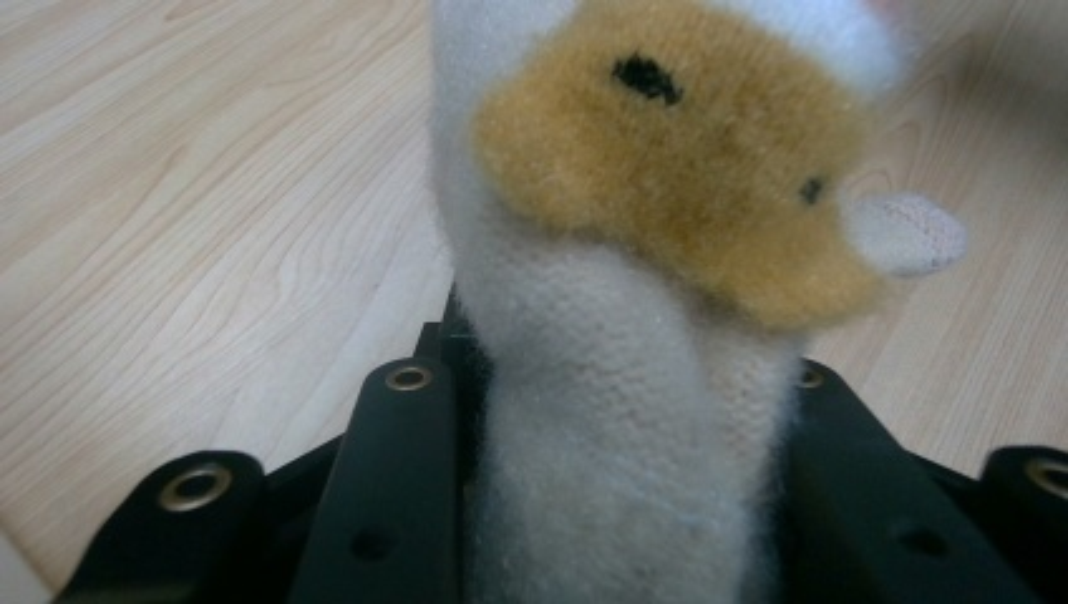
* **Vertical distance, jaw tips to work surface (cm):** 9
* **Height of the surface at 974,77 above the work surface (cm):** 0
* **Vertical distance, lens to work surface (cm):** 20
